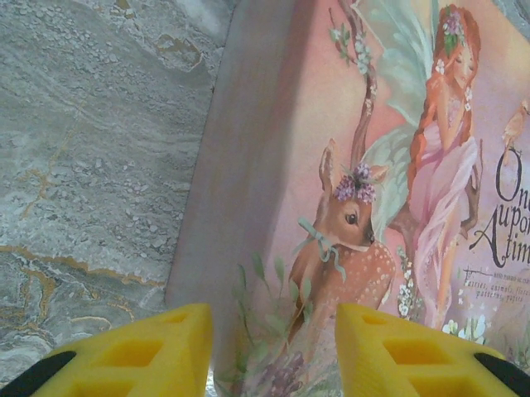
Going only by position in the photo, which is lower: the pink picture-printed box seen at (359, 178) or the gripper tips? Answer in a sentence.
In the photo, the gripper tips appear lower than the pink picture-printed box seen at (359, 178).

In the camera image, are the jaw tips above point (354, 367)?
Yes.

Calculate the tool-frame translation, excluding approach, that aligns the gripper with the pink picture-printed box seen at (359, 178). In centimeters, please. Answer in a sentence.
The alignment correction needed for the pink picture-printed box seen at (359, 178) in the gripper frame is 2.8 cm right and 3.2 cm up.

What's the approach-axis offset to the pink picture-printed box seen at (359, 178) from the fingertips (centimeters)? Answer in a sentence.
Moving straight along its axis, the tool tip reaches the level of the pink picture-printed box seen at (359, 178) after 3.0 cm.

